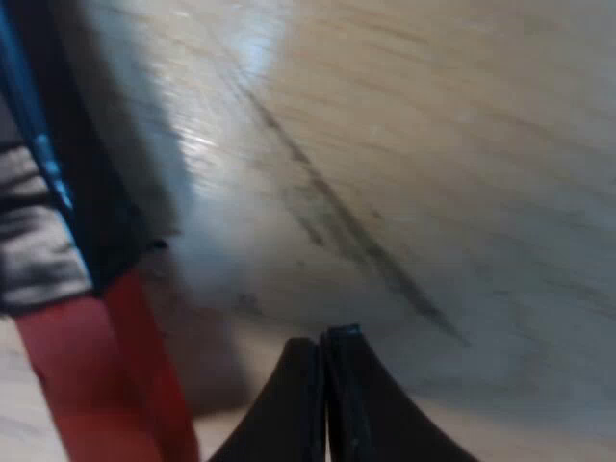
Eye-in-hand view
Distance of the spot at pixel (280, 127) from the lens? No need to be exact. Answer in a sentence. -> It's about 11 cm away.
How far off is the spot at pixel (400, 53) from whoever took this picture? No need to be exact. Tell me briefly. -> Roughly 11 cm from the viewpoint.
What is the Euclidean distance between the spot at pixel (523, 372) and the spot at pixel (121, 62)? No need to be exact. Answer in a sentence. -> That's roughly 10 cm.
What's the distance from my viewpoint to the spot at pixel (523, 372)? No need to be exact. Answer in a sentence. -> It's 13 cm away.
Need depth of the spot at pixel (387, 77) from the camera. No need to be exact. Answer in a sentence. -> The depth is 11 cm.
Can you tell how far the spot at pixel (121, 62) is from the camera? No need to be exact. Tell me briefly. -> 11 cm, roughly.
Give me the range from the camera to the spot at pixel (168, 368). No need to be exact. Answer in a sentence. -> It's 12 cm away.
